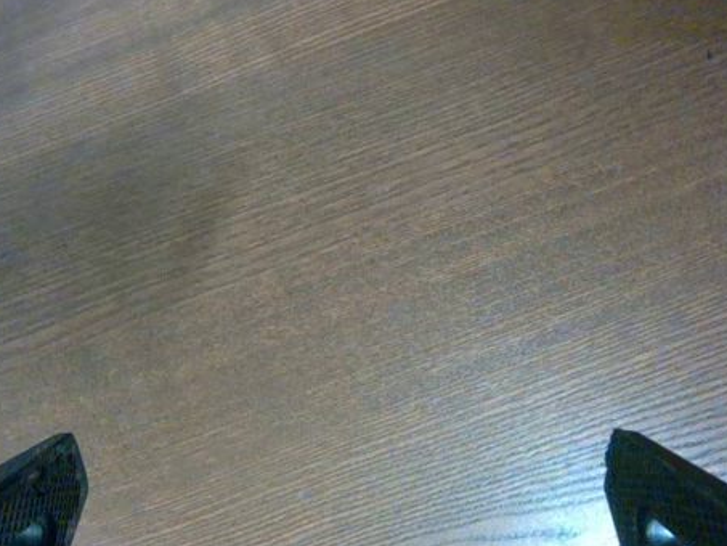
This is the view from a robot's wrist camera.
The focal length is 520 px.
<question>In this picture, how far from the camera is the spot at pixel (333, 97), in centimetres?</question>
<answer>27 cm</answer>
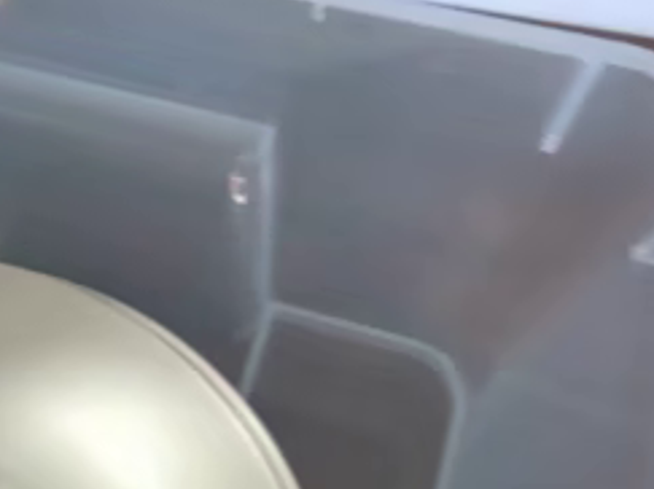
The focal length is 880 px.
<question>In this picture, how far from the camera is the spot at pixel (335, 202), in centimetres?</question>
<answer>25 cm</answer>
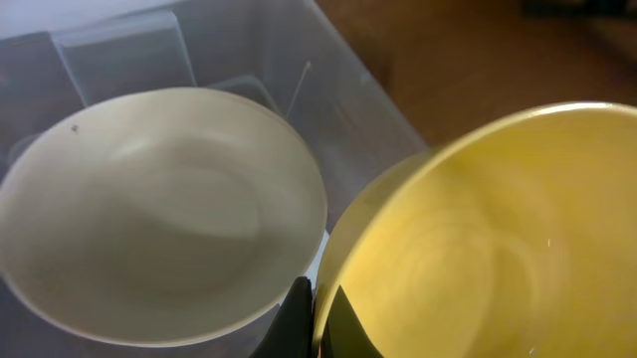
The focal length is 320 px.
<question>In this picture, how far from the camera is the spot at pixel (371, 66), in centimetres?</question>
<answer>43 cm</answer>
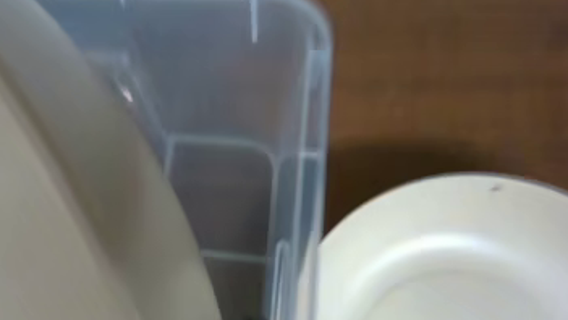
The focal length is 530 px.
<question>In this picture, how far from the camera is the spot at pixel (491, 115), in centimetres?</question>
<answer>35 cm</answer>
